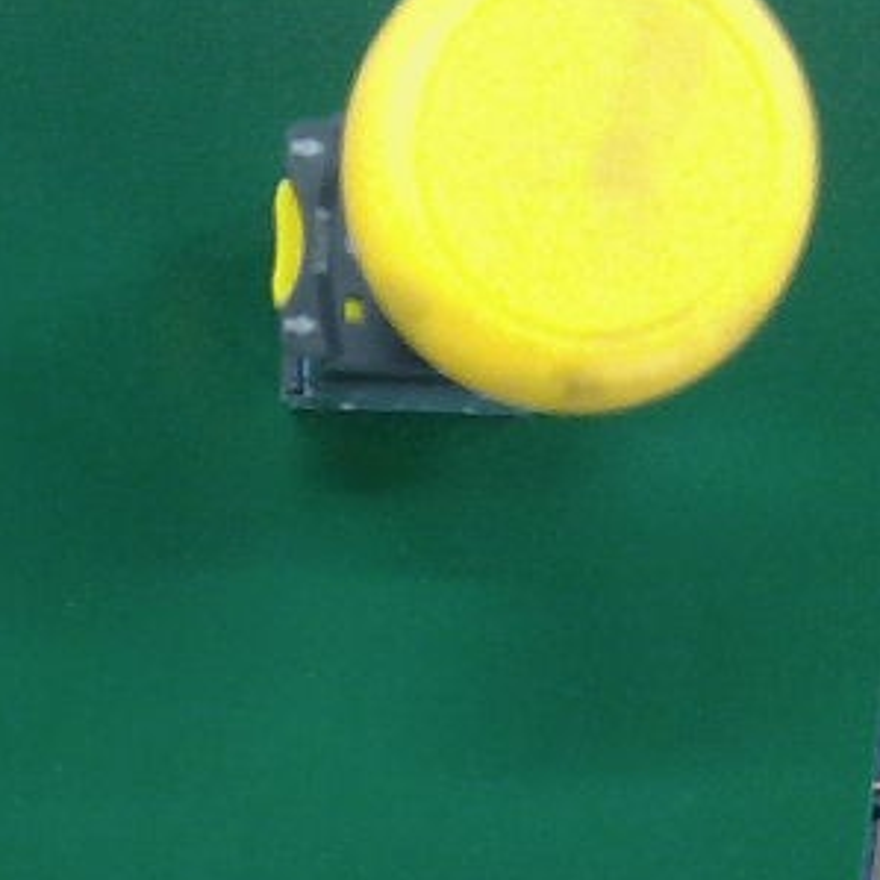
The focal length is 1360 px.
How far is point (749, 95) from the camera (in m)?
0.121
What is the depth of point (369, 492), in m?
0.181
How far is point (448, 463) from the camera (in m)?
0.181
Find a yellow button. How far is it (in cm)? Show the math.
Location: (584, 116)
Edges: (342, 167), (816, 167)
Size in the image = 816 - 342 = 474 px
True size ≈ 4.3 cm
Distance from the camera = focal length * true size / size in the image = 1360 * 4.3 / 474 = 12.3 cm
